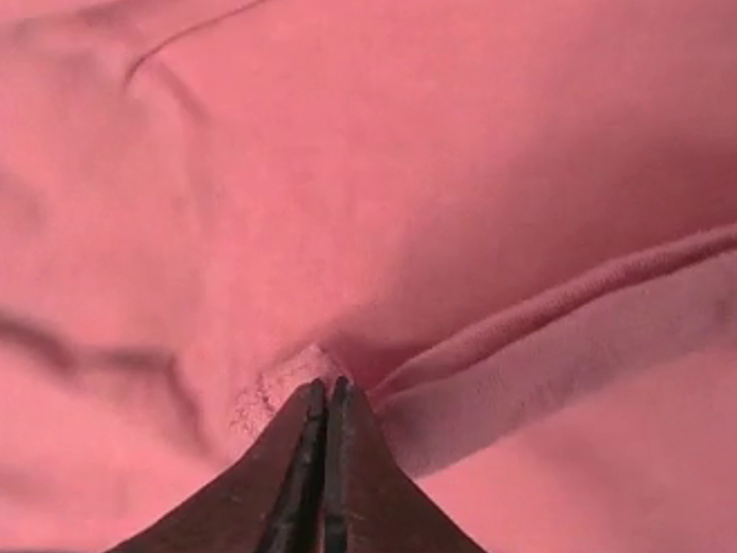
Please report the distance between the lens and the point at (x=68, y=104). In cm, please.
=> approximately 20.1cm
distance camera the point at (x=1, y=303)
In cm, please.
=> approximately 23.1cm
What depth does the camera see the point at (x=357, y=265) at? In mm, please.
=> approximately 197mm
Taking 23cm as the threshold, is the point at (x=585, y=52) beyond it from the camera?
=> no
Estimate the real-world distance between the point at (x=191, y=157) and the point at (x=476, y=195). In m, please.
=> approximately 0.064m
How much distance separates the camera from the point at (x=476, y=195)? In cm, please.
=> approximately 18.3cm
